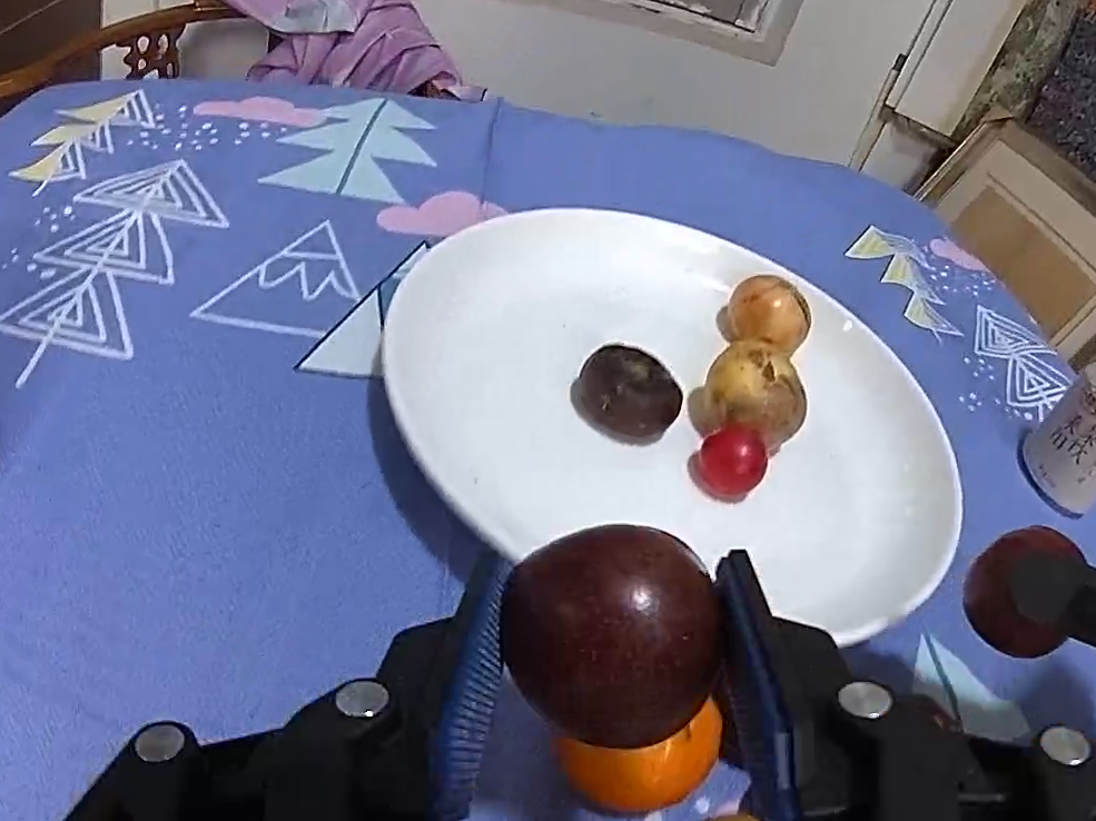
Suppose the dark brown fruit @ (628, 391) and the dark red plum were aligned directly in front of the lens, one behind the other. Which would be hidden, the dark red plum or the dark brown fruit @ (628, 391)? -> The dark brown fruit
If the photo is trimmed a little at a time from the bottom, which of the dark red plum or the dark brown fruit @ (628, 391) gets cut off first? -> The dark red plum
